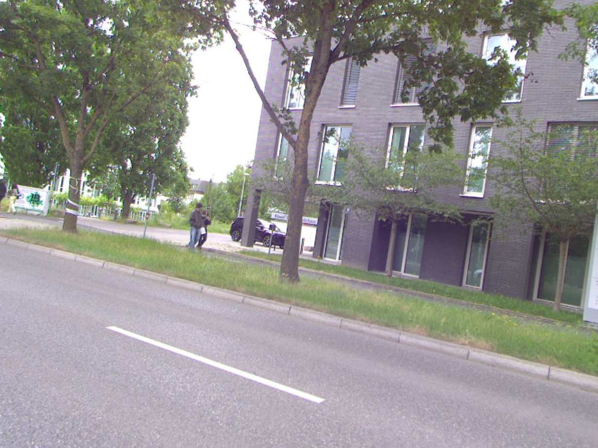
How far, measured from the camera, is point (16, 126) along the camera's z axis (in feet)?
93.6

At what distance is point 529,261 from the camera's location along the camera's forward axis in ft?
53.7

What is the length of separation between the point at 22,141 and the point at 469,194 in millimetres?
24048

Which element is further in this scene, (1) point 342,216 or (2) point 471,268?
(1) point 342,216

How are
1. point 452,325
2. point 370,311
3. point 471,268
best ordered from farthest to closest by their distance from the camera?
1. point 471,268
2. point 370,311
3. point 452,325

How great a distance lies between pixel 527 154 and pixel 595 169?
75.8 inches

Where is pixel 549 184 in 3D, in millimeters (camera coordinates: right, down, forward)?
(7560, -1143, 14230)

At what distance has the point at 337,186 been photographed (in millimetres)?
17678

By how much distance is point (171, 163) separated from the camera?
110 ft

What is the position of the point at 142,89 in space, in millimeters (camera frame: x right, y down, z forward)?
(-5169, -4302, 16042)

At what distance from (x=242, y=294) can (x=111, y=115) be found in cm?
907

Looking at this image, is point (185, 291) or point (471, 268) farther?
point (471, 268)

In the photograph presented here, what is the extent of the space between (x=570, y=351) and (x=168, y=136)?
30056mm

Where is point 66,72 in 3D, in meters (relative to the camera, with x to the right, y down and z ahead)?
(-7.84, -4.92, 16.42)

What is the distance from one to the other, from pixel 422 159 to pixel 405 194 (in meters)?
1.28

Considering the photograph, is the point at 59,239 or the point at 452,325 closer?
the point at 452,325

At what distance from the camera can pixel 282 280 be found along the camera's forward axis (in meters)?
10.6

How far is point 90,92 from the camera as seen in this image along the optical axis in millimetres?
17327

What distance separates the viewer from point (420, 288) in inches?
559

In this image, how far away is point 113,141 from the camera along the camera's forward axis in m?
34.7

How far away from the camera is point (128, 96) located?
16.8 m

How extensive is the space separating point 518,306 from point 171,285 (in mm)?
9006

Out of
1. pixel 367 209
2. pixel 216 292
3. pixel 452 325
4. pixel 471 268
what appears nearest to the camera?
pixel 452 325
